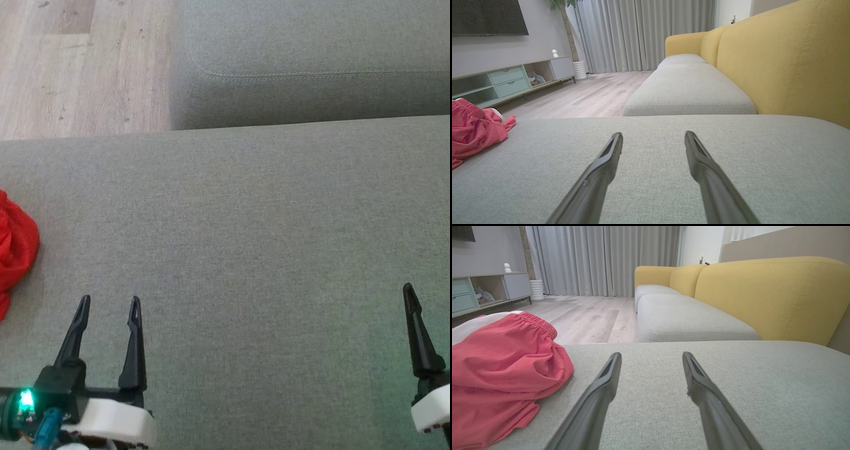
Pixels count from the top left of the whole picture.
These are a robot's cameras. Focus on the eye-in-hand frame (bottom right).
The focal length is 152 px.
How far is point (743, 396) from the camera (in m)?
0.243
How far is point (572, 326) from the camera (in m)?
1.578
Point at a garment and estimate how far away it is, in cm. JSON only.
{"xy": [498, 365], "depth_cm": 17.6}
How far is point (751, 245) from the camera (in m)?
1.214
